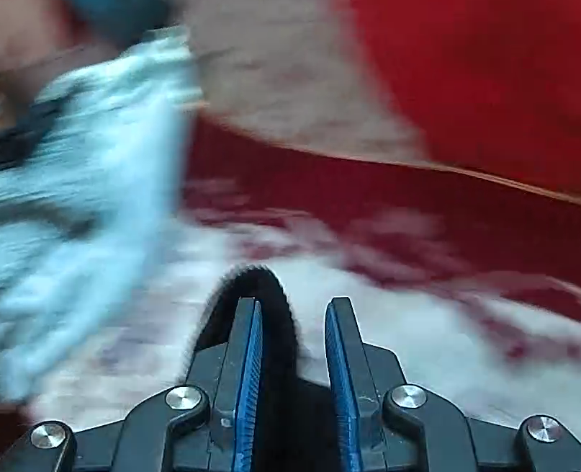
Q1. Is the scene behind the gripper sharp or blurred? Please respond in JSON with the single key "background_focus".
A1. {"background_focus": "blurred"}

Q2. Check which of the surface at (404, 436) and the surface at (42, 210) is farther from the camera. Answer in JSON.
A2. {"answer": "surface at (42, 210)"}

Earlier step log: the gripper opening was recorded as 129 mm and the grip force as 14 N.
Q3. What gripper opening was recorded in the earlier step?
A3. The recorded gripper opening was 129 mm.

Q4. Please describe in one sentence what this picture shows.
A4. The picture shows the two dark fingers of a gripper with a black item between them, in front of light blue material on the left and red, white and greyish surfaces.

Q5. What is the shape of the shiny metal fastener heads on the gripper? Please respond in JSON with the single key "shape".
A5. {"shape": "round"}

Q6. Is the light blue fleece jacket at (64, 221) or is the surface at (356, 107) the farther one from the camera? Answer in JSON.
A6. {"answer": "surface at (356, 107)"}

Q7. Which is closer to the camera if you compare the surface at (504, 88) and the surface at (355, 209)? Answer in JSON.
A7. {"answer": "surface at (504, 88)"}

